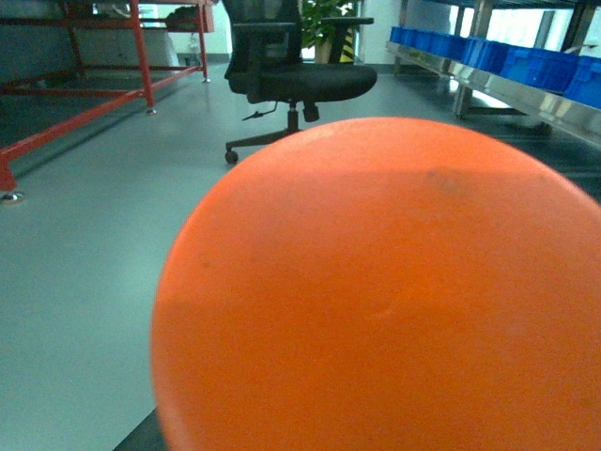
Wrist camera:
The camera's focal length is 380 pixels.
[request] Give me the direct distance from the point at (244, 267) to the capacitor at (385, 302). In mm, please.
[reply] 28
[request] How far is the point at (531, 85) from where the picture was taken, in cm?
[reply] 165.3
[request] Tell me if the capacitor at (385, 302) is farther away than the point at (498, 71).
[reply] No.
